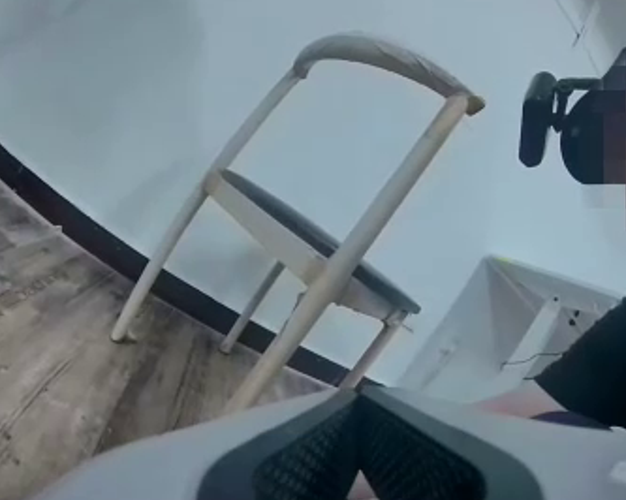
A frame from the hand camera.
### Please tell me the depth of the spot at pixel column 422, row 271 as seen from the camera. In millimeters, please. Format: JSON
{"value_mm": 983}

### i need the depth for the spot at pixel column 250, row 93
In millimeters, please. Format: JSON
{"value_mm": 771}

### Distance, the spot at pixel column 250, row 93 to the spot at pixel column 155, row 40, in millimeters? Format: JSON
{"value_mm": 343}

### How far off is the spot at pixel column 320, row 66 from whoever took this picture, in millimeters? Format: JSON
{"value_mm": 792}

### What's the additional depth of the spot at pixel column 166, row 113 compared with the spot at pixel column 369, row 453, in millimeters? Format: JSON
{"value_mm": 641}

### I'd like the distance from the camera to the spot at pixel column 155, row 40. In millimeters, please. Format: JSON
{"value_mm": 683}

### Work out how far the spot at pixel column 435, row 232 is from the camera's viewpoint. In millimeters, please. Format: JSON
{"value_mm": 966}

